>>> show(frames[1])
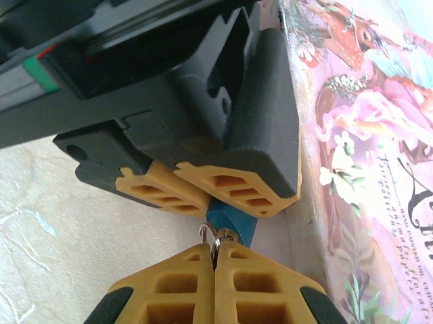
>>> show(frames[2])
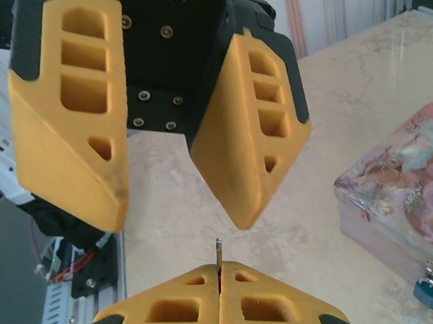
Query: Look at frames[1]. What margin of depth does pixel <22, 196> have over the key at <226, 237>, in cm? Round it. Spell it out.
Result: four centimetres
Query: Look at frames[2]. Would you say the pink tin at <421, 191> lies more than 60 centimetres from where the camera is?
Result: nope
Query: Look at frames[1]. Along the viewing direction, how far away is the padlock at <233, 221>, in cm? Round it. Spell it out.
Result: nine centimetres
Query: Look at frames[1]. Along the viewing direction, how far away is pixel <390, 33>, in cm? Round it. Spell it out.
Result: eighteen centimetres
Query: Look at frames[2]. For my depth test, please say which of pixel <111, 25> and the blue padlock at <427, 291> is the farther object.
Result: the blue padlock at <427, 291>
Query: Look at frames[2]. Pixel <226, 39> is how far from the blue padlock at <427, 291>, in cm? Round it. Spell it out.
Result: thirty centimetres
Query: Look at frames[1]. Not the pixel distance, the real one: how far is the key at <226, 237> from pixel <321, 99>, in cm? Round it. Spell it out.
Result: eight centimetres
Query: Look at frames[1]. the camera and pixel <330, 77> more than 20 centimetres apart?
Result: nope
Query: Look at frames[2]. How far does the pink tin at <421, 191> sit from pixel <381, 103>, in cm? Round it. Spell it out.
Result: twenty-six centimetres
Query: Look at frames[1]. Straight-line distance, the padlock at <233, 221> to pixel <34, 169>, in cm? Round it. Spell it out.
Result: eleven centimetres
